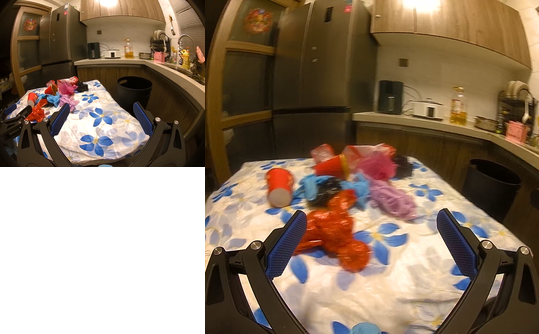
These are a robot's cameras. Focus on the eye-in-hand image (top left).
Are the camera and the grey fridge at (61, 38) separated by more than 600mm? Yes.
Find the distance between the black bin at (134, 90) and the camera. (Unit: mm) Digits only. 340
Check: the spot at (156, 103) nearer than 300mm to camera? No.
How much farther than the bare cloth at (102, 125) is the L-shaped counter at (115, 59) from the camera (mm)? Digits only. 710
